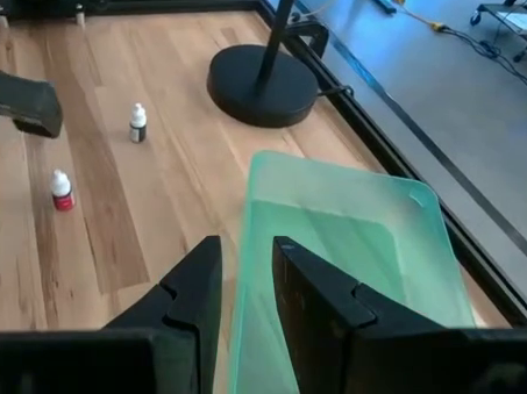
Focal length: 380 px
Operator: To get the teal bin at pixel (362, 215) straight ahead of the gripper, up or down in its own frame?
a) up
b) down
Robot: b
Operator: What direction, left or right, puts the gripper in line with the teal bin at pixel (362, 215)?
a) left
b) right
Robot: b
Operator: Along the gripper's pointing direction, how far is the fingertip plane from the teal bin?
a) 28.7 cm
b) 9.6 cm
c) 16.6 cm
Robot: a
